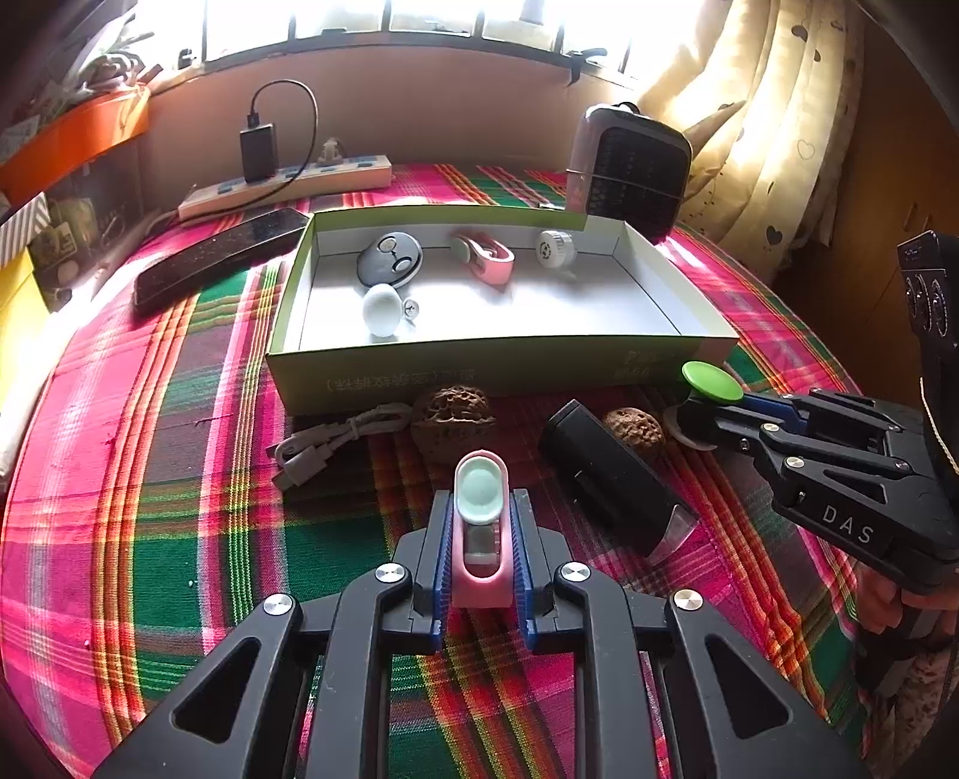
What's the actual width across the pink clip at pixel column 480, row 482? 0.6 in
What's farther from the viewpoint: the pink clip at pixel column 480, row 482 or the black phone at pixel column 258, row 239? The black phone
